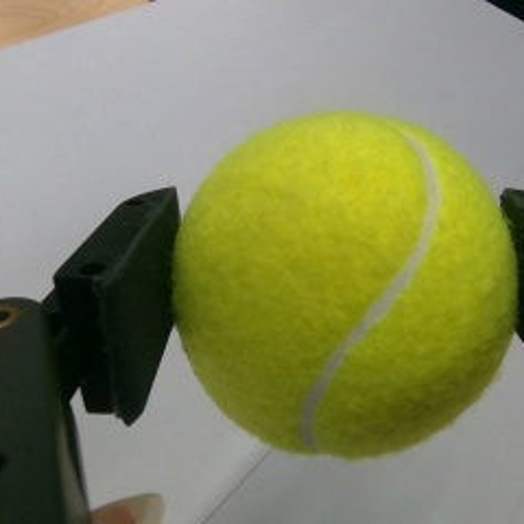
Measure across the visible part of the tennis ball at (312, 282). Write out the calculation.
Actual span ≈ 6.4 cm
Opposite edges: (176, 276), (514, 293)
Span in the image = √((514 - 176)² + (293 - 276)²) = 338 px
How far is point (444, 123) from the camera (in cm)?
34.6
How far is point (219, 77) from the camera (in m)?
0.331
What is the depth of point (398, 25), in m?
0.422
